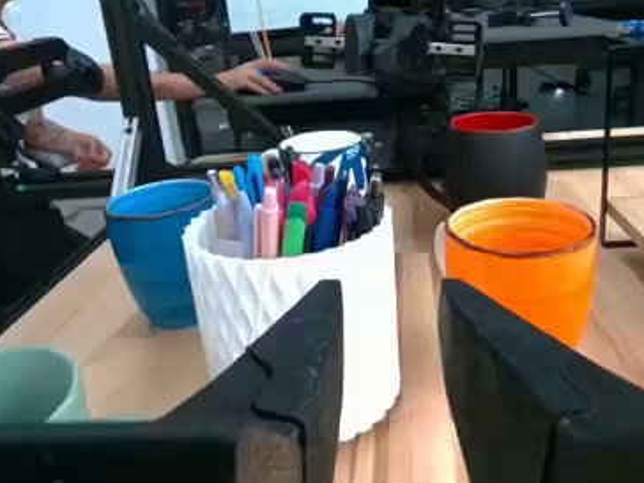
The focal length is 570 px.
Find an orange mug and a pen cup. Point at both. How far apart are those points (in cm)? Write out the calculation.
Orange mug: pixel (515, 262), depth ≈ 30.5 cm
Pen cup: pixel (248, 291), depth ≈ 28.3 cm
Gap in the image plane ≈ 13.9 cm
Depth gap = 30.5 − 28.3 = 2.2 cm
Total distance = √(gap in the image plane² + depth gap²) = √(13.9² + 2.2²) = 14.1 cm
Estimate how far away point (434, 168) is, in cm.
71.9
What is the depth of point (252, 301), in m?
0.285
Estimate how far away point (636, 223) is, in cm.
46.5
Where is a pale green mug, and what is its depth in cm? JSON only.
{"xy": [11, 386], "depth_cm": 27.3}
